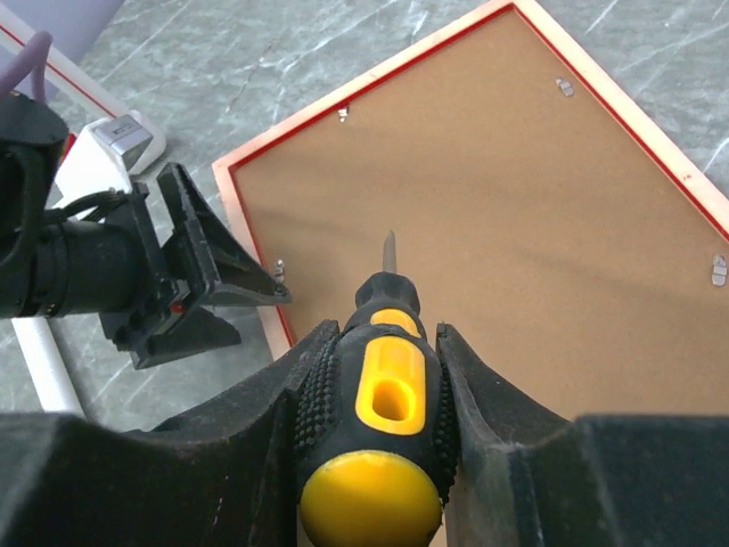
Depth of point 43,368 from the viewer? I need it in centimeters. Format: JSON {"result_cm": 45.7}
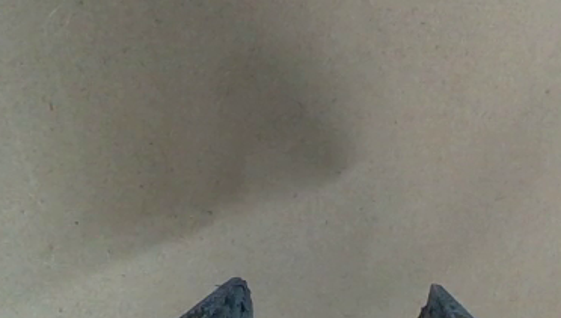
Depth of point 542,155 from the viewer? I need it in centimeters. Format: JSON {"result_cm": 20.4}
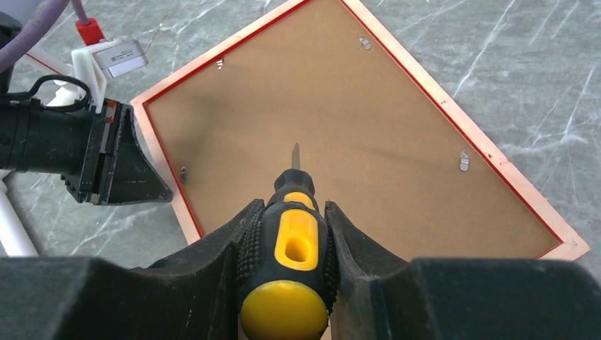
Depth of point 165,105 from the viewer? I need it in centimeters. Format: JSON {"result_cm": 42.3}
